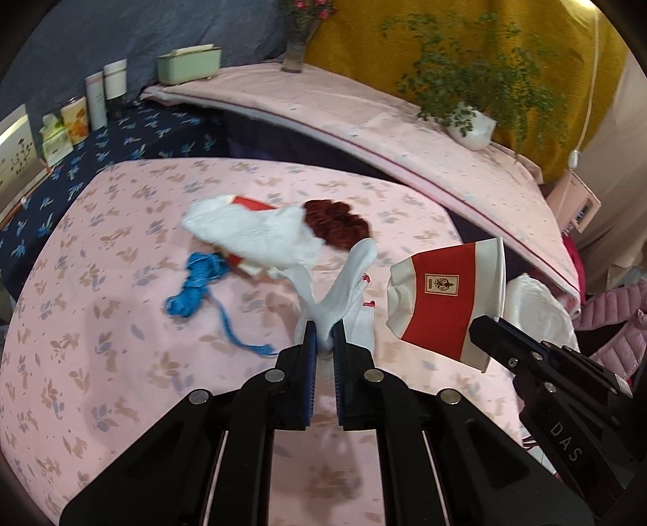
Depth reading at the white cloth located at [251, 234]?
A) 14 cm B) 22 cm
B) 22 cm
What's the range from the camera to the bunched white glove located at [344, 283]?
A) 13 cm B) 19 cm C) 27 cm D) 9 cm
A) 13 cm
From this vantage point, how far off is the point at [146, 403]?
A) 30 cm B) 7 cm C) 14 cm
C) 14 cm
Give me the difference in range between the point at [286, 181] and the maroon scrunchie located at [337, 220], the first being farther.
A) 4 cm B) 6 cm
B) 6 cm
